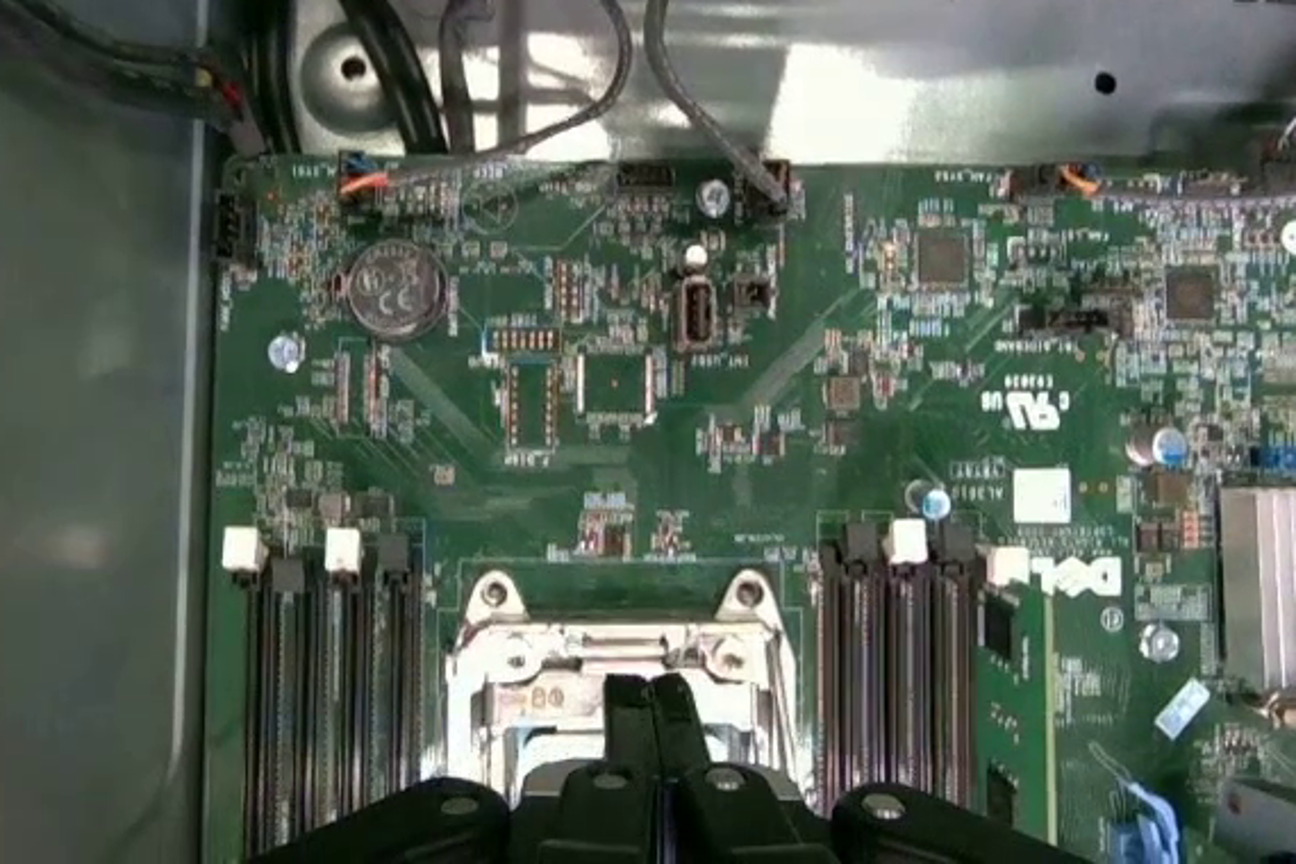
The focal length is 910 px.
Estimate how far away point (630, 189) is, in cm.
20.0
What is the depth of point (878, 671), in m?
0.195
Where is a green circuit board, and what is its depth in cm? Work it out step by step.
Pixel: (603, 385)
Opposite edges: (210, 509), (1215, 509)
Size in the image = 1215 - 210 = 1005 px
Actual size ≈ 22.5 cm
Depth = focal length · actual size / size in the image = 910 · 22.5 / 1005 = 20.4 cm
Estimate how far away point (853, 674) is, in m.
0.195
